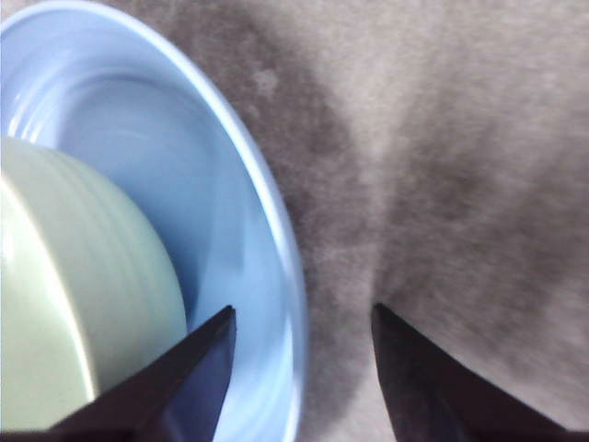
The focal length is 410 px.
In which direction and by how much should the end effector translate sideways to align with the blue plate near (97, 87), in centimetres?

8 to the left

